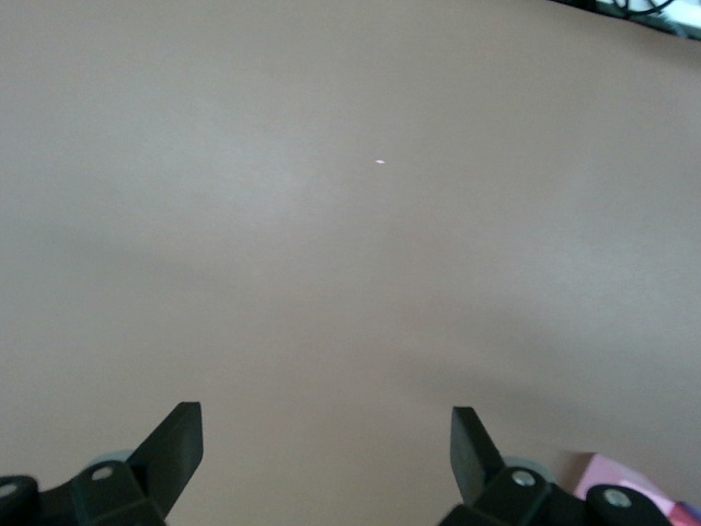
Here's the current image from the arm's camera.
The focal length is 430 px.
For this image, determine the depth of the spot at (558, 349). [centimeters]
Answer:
52.9 centimeters
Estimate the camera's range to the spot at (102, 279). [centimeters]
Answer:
56.0 centimeters
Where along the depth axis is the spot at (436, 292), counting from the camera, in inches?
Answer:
21.0 inches
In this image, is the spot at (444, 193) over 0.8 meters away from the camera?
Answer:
no
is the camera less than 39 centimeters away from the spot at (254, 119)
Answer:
no
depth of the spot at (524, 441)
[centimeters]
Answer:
53.8 centimeters
